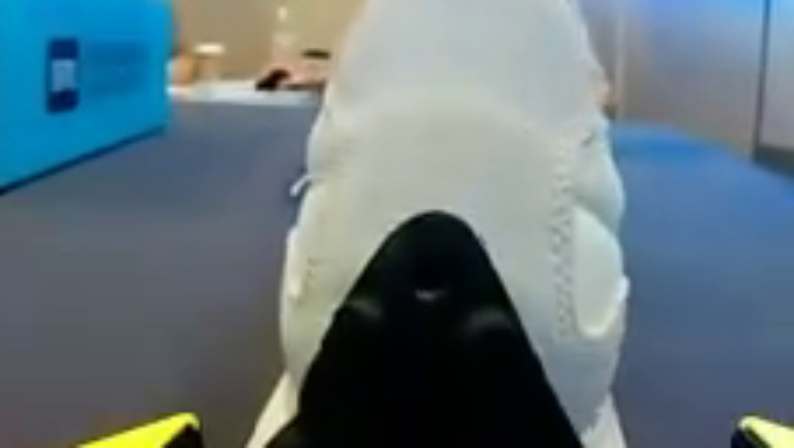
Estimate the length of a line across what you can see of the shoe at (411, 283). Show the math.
Physical span ≈ 6.5 cm
Edges: (285, 283), (624, 283)
Span in pixels = 624 - 285 = 339 px
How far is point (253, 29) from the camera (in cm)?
252.7
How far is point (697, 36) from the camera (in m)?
2.222
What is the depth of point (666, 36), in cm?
224.5
